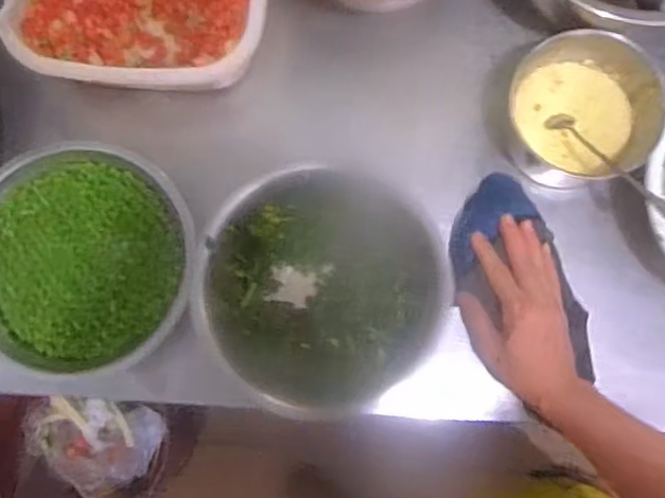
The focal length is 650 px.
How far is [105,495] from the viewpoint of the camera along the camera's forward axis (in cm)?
120.4

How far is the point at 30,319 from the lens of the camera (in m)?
0.653

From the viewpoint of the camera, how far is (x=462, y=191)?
70.5cm

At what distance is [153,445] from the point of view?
1.246 metres

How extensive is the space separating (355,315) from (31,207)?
0.346m

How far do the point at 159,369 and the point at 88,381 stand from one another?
2.74 inches

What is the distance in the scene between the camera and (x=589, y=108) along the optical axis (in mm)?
668

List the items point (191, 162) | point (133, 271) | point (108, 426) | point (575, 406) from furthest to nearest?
point (108, 426) > point (191, 162) > point (133, 271) > point (575, 406)

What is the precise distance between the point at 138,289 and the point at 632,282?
0.519m

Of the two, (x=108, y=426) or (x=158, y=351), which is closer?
(x=158, y=351)

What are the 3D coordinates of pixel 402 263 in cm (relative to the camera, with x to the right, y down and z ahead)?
(7.0, 1.4, 65.0)

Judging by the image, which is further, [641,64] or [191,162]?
[191,162]

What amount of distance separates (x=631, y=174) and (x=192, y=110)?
1.590ft

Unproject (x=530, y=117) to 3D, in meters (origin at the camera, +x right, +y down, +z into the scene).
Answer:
(0.210, -0.140, 0.687)

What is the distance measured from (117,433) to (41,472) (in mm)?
137

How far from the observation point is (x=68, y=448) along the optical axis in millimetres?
1204

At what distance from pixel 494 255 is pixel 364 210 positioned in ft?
0.457

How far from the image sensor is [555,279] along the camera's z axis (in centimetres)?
66.1

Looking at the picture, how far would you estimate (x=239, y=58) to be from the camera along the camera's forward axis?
635 mm

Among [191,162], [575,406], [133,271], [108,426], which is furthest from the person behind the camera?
[108,426]

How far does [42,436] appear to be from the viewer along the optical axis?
1188mm

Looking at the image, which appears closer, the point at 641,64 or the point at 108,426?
the point at 641,64

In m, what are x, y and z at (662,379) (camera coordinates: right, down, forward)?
(0.351, 0.139, 0.691)
